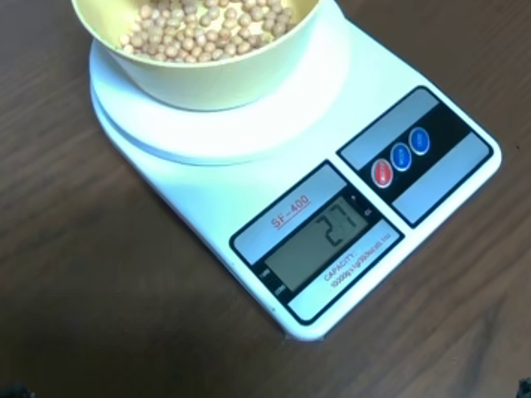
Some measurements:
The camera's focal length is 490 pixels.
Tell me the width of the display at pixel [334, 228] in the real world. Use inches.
0.8 in
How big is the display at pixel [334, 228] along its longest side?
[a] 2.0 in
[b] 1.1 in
[a] 2.0 in
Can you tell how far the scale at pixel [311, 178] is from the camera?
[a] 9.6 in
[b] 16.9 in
[a] 9.6 in
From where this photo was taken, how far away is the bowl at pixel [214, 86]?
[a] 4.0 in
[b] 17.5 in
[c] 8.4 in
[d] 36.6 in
[c] 8.4 in
